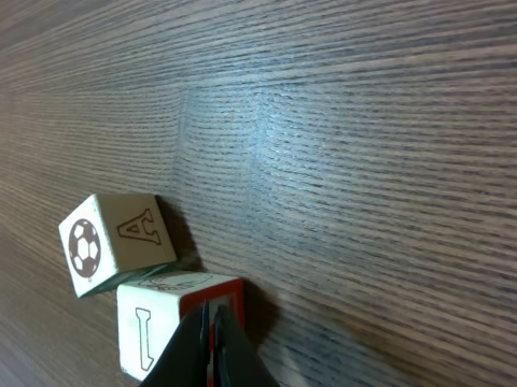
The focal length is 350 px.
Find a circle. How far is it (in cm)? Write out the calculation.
Pixel: (83, 238)
Opposite edges: (81, 218), (87, 277)
Size in pixels = sqrt((87 - 81)^2 + (277 - 218)^2) = 59 px
True size: about 2.2 cm
Depth = focal length * true size / size in pixels = 350 * 2.2 / 59 = 13.1 cm
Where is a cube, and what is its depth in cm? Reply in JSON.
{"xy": [114, 237], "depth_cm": 12.2}
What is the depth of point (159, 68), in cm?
14.9
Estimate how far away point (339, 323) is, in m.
0.100
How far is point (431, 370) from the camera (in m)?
0.086
